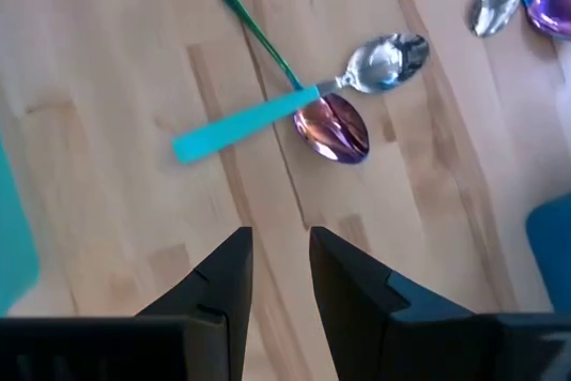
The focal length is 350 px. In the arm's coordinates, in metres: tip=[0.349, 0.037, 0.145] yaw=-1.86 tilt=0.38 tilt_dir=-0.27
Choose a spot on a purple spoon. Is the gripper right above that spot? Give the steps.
Purple spoon: at (562, 15)
Where the gripper would land: (273, 216)
Gap right in the picture ≈ 0.210 m
Gap up in the picture ≈ 0.148 m
Picture right, in the arm's axes = (cos(yaw), sin(yaw)) = (cos(-1.86), sin(-1.86)) = (-0.285, -0.958)
Picture up, in the arm's axes = (-sin(yaw), cos(yaw)) = (0.958, -0.285)
Move = gap right × picture right + gap up × picture up = 0.210 × (-0.285, -0.958) + 0.148 × (0.958, -0.285) = (0.082, -0.243) m
Goal = tip + move = (0.349, 0.037) + (0.082, -0.243) = (0.431, -0.206) m
Distance to move = √(0.082² + (-0.243)²) = 0.256 m
Lined up (within 0.02 m)? 0.256 ≥ 0.02, so no
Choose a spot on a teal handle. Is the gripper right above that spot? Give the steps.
Teal handle: at (222, 133)
Where the gripper would land: (273, 216)
Gap right in the picture ≈ -0.037 m
Gap up in the picture ≈ 0.060 m
Picture right, in the arm's axes = (cos(yaw), sin(yaw)) = (cos(-1.86), sin(-1.86)) = (-0.285, -0.958)
Picture up, in the arm's axes = (-sin(yaw), cos(yaw)) = (0.958, -0.285)
Move = gap right × picture right + gap up × picture up = -0.037 × (-0.285, -0.958) + 0.060 × (0.958, -0.285) = (0.068, 0.018) m
Goal = tip + move = (0.349, 0.037) + (0.068, 0.018) = (0.417, 0.055) m
Distance to move = √(0.068² + 0.018²) = 0.070 m
Lined up (within 0.02 m)? 0.070 ≥ 0.02, so no
